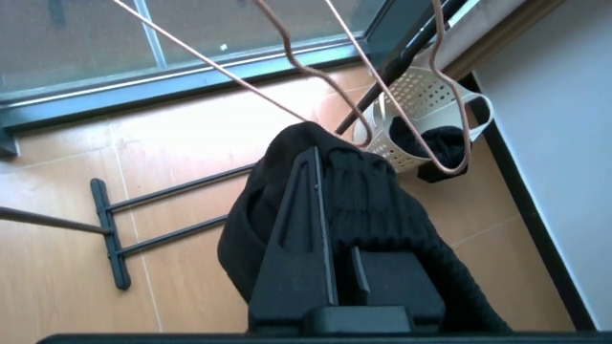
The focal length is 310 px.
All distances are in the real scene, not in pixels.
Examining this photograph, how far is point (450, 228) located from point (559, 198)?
1.553 feet

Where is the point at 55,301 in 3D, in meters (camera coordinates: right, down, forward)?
(-0.801, 0.421, 1.001)

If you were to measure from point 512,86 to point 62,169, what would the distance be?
186.0 cm

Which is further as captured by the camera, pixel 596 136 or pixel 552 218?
pixel 552 218

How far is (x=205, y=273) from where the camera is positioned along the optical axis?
112.4 centimetres

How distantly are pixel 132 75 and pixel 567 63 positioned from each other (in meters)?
1.65

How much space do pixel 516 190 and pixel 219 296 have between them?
1435 millimetres

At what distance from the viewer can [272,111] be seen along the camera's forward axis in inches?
53.15

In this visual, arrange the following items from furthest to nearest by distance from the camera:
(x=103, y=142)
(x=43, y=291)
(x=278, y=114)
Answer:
(x=278, y=114) > (x=103, y=142) > (x=43, y=291)

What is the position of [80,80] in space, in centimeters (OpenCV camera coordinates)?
(-79.2, -32.7, 110.3)

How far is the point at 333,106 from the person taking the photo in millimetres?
1427

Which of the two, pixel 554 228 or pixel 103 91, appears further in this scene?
pixel 554 228

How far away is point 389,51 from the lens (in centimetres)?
134.7

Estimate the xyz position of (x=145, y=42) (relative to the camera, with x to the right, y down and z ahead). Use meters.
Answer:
(-0.528, -0.438, 1.043)

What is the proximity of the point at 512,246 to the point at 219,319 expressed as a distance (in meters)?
1.34

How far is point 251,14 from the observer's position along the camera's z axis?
3.582 feet

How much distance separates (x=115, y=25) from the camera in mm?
934

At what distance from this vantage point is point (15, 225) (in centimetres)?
103.3

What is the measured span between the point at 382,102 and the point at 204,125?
0.70m

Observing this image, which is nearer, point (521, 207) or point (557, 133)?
point (557, 133)

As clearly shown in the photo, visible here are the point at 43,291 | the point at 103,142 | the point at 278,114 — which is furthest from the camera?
the point at 278,114

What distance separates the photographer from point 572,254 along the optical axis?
4.463 feet

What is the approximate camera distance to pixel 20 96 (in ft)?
3.50
